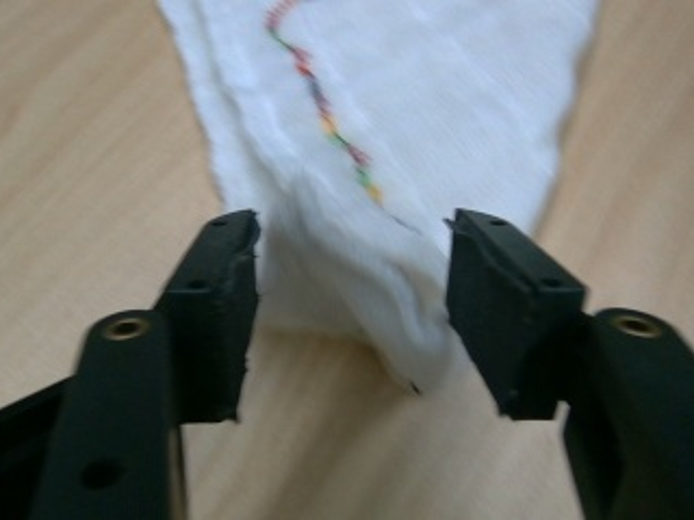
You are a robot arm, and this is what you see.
[INFO] farthest of the point at (606, 295) and the point at (623, 83): The point at (623, 83).
[INFO] measured distance the point at (510, 46) to the point at (324, 484): 0.19 m.
[INFO] nearer the camera, the point at (554, 436) or the point at (510, 46): The point at (554, 436).
[INFO] line length the point at (623, 83) to the point at (246, 120): 0.15 m.
[INFO] farther item, the point at (324, 484) vs the point at (246, 120): The point at (246, 120).
[INFO] estimated depth of the point at (148, 341): 0.07 m.
